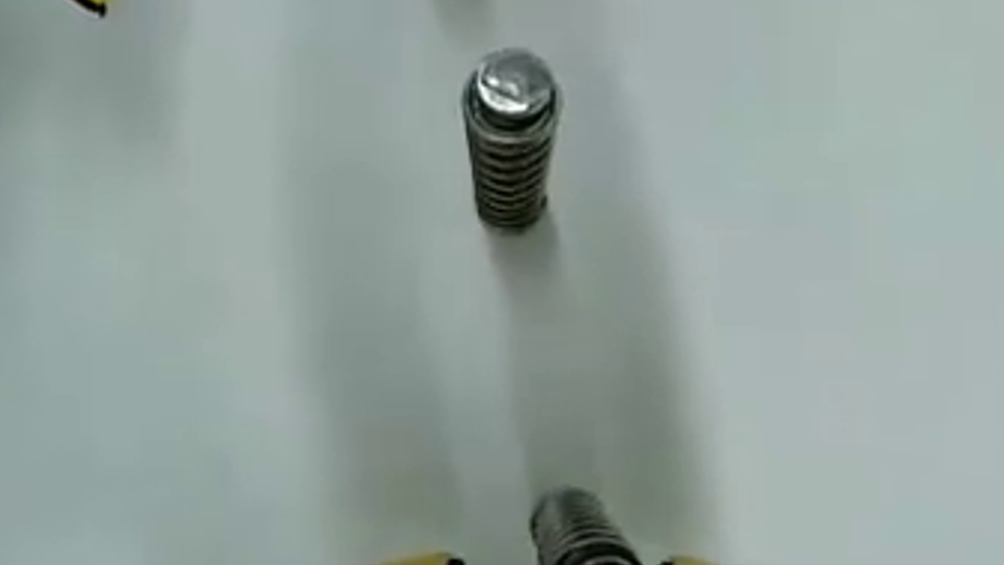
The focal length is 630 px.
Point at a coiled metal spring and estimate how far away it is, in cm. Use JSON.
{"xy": [512, 100], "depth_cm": 9.5}
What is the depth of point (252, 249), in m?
0.146
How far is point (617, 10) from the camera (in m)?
0.164
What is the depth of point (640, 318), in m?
0.149
